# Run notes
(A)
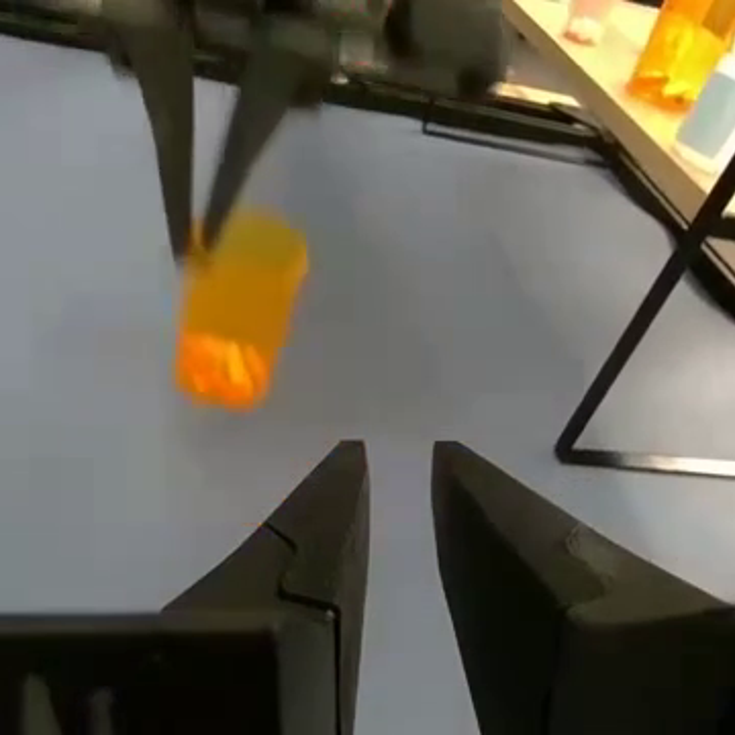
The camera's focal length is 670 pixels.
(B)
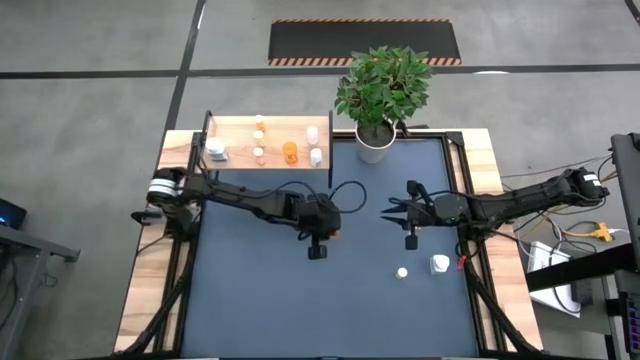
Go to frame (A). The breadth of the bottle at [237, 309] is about 39 mm.
